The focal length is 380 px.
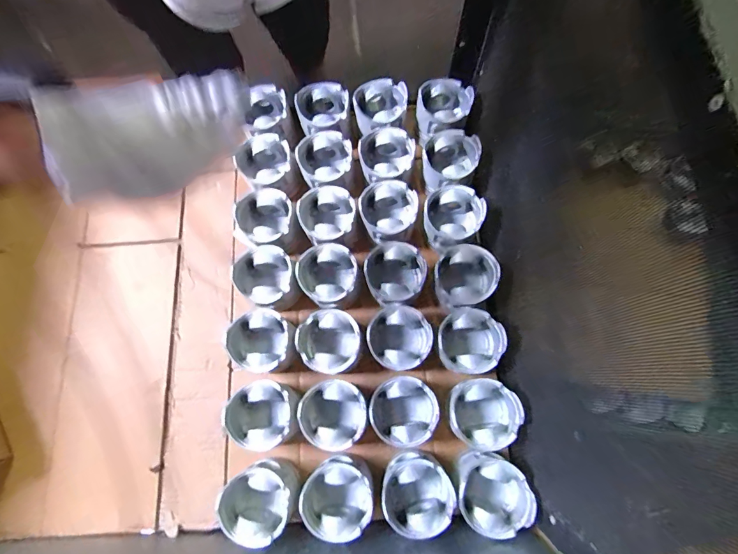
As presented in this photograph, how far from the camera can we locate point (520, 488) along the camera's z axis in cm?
51.7

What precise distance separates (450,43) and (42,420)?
0.89 metres

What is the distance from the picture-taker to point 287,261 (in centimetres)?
59.9

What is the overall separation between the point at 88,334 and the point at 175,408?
0.21 m

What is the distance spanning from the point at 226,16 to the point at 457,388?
51.9 centimetres

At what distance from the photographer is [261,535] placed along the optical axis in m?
0.49

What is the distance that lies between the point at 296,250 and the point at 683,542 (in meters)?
0.57

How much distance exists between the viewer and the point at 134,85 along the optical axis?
26.0 centimetres

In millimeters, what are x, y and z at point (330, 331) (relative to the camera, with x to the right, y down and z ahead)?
(-61, 86, 603)

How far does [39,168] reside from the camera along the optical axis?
0.27 meters

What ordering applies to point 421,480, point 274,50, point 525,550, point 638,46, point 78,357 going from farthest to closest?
point 274,50, point 78,357, point 421,480, point 525,550, point 638,46

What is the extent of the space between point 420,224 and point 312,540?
491mm

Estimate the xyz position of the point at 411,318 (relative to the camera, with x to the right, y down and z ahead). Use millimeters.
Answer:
(63, 61, 566)

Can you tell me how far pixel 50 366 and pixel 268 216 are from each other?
17.43 inches

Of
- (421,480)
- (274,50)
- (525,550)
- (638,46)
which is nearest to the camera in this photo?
(638,46)

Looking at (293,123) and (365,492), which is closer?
(365,492)

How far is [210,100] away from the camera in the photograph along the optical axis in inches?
11.22

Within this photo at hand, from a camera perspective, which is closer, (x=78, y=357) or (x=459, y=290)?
(x=459, y=290)

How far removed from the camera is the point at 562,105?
0.43m

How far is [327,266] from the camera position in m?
0.61

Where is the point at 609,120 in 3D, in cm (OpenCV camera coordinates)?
(22.3, -14.5, 35.3)

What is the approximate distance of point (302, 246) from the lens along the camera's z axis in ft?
2.16

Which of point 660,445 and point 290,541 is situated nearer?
point 660,445
